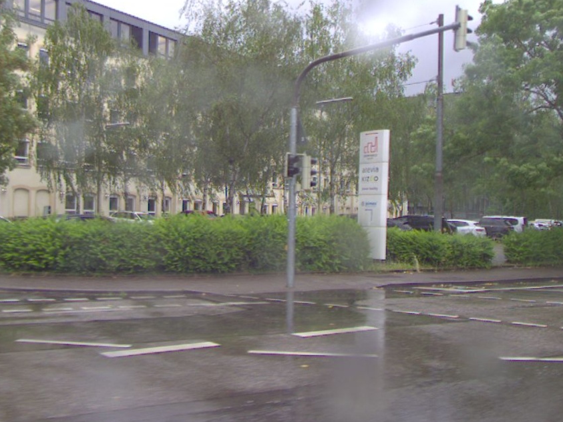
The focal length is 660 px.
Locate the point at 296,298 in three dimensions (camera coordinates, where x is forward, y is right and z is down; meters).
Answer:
(18.59, 0.39, 2.35)

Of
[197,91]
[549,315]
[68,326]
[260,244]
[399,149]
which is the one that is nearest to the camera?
[549,315]

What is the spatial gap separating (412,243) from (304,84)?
25.6 ft

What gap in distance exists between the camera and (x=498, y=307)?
39.8ft

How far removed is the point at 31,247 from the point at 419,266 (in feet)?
39.2

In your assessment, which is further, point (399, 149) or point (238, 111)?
point (399, 149)

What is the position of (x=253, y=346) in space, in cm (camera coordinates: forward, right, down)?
(1771, -80, 351)

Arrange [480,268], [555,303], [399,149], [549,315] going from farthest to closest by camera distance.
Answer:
[399,149]
[480,268]
[555,303]
[549,315]

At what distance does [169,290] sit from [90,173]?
109 feet

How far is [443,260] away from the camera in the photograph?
22261 mm

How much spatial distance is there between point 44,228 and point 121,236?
1.86 meters

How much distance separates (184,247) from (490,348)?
9.54 metres

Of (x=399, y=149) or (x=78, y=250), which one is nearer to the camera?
(x=78, y=250)

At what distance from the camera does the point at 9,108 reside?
21.5 m

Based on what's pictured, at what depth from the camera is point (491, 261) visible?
23.5m

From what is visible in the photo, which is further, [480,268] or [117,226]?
[480,268]

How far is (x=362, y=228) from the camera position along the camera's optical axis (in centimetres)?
2039

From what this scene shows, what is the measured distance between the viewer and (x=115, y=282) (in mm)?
14174

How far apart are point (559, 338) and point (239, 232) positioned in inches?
373

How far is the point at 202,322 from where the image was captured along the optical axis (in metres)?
16.6

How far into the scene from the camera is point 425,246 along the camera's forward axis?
21870 millimetres

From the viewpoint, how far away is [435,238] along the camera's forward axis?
22025 mm

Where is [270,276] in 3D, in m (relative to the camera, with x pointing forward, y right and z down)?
(16.73, -0.30, 1.60)
